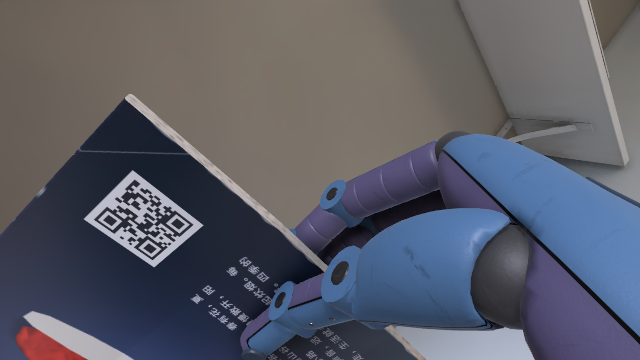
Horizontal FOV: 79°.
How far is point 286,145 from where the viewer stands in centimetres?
71.5

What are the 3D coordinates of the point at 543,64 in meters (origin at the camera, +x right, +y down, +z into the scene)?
(0.473, -0.244, 0.826)

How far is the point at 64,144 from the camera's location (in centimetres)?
54.3

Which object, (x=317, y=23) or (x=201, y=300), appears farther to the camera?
(x=317, y=23)

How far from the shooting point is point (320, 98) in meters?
0.73

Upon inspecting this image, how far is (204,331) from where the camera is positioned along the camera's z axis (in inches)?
6.97

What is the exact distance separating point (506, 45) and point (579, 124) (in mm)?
245

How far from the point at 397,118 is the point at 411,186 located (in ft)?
2.35

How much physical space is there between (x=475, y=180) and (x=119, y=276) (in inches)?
5.63

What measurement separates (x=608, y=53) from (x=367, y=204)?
54.36 inches

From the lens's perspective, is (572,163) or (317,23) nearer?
(317,23)

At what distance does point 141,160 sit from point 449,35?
86.5 centimetres

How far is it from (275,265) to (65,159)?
0.52 m

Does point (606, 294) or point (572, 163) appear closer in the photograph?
point (606, 294)

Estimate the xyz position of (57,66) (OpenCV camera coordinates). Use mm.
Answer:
(-351, -152, 522)

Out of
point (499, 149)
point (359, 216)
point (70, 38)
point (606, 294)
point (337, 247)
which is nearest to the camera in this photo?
point (606, 294)

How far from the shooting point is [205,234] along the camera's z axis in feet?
0.50

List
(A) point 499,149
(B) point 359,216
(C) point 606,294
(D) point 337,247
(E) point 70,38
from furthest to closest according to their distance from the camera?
1. (E) point 70,38
2. (D) point 337,247
3. (B) point 359,216
4. (A) point 499,149
5. (C) point 606,294

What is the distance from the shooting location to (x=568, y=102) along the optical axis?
33.71 inches

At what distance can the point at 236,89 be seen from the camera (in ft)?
2.13

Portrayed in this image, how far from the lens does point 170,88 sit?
0.60 m

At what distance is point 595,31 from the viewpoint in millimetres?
742

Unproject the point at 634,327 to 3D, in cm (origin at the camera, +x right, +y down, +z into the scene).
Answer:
(4.6, 2.1, 5.7)
